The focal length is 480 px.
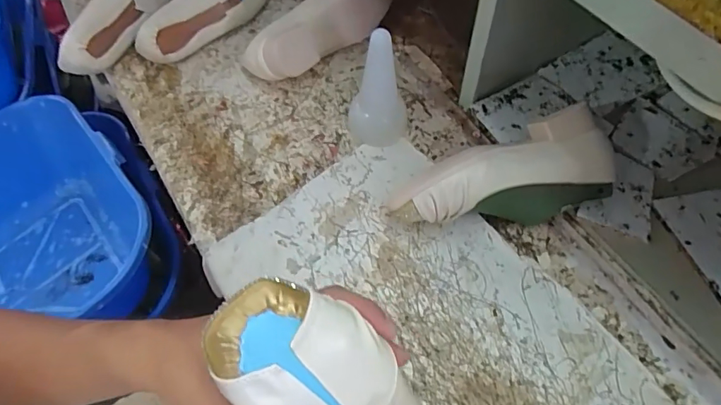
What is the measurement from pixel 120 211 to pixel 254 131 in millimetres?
447

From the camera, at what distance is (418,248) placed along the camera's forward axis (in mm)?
485

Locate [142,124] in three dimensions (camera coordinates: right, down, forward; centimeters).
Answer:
(-26.6, -9.6, 58.5)

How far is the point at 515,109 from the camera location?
1.822 feet

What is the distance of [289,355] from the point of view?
0.822ft

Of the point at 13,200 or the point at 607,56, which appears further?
the point at 13,200

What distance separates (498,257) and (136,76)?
50.3 centimetres

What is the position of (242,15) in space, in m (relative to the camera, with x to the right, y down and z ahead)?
(-0.162, -0.258, 0.650)

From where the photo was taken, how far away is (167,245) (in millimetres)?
834

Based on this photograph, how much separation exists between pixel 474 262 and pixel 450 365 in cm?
10.2

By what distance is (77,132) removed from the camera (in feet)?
2.943

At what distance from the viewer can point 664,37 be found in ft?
1.005

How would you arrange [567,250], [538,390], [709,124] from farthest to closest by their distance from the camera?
[709,124] → [567,250] → [538,390]

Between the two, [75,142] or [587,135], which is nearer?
[587,135]

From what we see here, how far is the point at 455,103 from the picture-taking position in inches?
23.17

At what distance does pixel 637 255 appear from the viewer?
474mm

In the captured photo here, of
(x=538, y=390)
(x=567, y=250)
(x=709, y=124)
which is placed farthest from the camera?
(x=709, y=124)

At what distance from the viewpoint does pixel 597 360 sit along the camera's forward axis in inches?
16.80

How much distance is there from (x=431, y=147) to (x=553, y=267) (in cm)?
18.6

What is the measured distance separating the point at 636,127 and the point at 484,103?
17.4 cm

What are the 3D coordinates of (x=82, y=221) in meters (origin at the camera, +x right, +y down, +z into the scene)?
(-0.512, 0.035, 0.894)

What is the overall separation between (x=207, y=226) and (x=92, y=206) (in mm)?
518

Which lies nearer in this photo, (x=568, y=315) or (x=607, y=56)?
(x=568, y=315)
